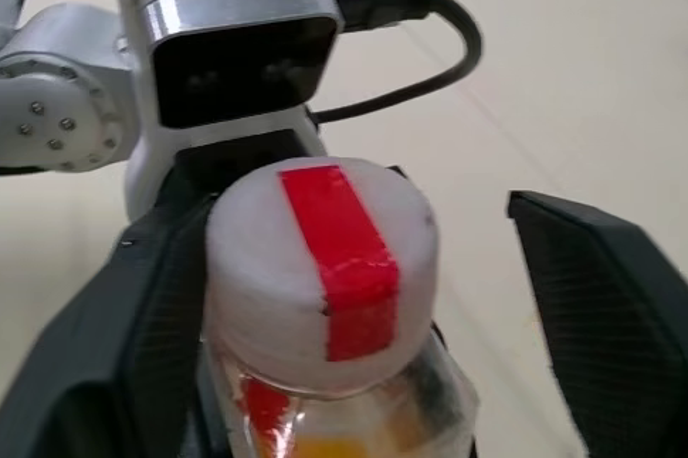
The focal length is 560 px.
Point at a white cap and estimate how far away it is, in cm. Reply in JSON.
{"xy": [324, 243], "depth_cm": 8.8}
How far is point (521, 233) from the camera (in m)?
0.10
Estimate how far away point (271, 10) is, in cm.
11.6
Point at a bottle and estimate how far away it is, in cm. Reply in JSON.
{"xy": [346, 401], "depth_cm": 9.3}
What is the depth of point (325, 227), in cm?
9.1
